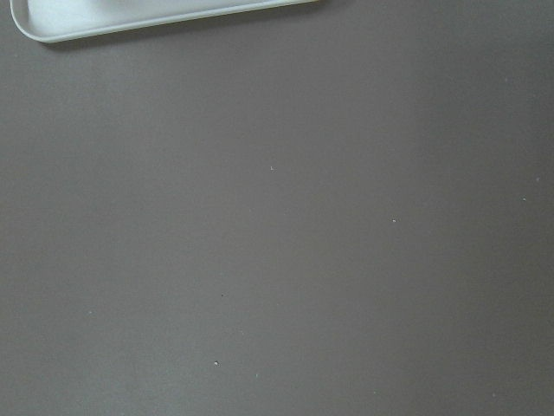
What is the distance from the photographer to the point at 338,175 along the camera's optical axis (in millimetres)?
348

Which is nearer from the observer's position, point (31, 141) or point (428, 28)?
point (428, 28)

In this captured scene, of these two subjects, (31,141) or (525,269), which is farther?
(31,141)

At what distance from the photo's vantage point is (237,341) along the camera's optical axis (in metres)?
0.359

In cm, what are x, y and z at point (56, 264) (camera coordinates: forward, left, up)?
(37.2, 20.4, -5.0)

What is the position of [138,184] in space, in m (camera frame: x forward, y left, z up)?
(0.364, 0.125, 0.024)

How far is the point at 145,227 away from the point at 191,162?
0.237 ft

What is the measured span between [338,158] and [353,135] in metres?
0.023

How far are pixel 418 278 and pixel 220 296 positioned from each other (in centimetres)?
17.3

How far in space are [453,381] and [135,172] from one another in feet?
1.089

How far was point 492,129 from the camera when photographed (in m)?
0.336

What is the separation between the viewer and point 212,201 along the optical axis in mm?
358

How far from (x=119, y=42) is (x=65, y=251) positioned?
0.649 ft

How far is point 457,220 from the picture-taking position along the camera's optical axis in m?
0.340

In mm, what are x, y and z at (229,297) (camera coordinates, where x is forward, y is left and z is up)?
(358, 42, -78)

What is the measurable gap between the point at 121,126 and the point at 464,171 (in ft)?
0.992

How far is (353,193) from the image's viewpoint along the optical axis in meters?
0.347

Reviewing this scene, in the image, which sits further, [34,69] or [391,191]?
[34,69]

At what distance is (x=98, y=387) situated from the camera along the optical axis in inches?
14.61

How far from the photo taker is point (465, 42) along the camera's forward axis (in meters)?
0.337

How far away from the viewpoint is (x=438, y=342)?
0.343 meters
